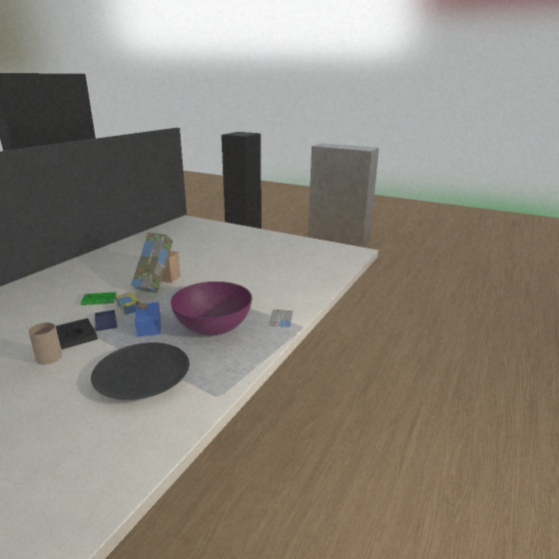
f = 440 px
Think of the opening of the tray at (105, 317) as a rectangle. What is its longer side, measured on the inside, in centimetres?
roughly 7.2 cm

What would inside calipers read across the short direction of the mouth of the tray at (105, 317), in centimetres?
roughly 4.3 cm

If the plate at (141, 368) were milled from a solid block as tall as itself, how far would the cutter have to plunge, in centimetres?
roughly 1.1 cm

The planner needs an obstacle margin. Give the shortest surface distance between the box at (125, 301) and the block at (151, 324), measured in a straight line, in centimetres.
roughly 3.7 cm

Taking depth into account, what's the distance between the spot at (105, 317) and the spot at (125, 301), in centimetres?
roughly 6.4 cm

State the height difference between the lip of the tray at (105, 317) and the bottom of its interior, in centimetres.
roughly 0.8 cm

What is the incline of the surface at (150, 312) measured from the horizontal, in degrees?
roughly 2 degrees

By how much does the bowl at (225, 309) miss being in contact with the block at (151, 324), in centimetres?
roughly 3.8 cm

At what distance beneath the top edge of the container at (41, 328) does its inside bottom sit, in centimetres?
roughly 7.2 cm

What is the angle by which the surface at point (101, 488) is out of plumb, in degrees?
roughly 90 degrees

